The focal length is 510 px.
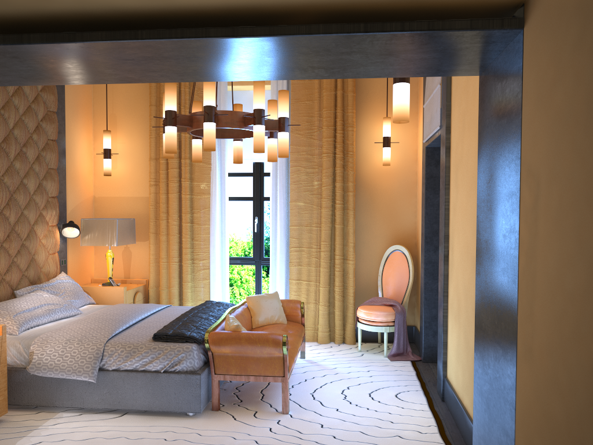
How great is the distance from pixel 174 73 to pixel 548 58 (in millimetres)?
1495

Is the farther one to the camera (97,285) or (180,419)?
(97,285)

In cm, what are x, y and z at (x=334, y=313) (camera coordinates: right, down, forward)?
(44, 92, 589)

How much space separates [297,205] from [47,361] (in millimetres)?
3095

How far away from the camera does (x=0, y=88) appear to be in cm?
446

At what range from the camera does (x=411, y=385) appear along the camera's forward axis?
4469 millimetres

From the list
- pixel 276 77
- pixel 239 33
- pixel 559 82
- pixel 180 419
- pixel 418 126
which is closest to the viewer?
pixel 559 82

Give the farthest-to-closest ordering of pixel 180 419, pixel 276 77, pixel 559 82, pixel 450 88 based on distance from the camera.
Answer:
pixel 450 88 > pixel 180 419 > pixel 276 77 > pixel 559 82

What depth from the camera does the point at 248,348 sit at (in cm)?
377

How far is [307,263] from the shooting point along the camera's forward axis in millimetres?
5929

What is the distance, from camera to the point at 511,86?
1817 mm

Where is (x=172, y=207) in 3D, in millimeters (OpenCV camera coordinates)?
(-1446, -298, 5976)

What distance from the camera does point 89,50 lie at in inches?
76.3

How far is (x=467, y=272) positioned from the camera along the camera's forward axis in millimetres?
3419

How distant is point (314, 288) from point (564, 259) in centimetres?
463

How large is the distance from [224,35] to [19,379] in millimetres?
3260

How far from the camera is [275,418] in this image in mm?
3738

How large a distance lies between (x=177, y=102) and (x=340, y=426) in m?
4.07

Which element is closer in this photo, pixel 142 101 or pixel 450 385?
pixel 450 385

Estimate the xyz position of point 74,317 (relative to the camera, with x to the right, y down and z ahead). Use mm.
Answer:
(-2044, 774, 4739)

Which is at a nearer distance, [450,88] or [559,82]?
[559,82]

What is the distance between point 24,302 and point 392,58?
3860 millimetres

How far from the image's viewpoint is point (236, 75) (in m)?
2.28
